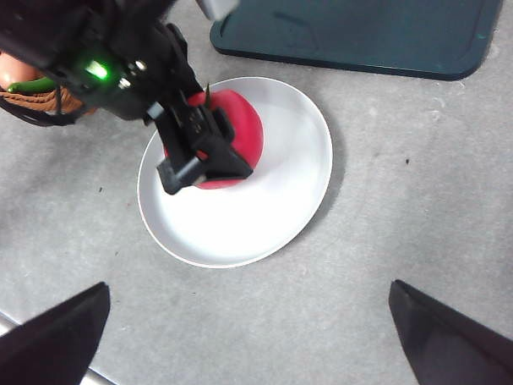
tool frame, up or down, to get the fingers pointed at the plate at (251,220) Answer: down
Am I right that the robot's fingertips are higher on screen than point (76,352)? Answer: yes
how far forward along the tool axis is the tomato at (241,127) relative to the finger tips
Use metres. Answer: around 0.198m
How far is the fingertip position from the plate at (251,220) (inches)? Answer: around 8.3in
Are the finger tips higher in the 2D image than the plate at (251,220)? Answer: no
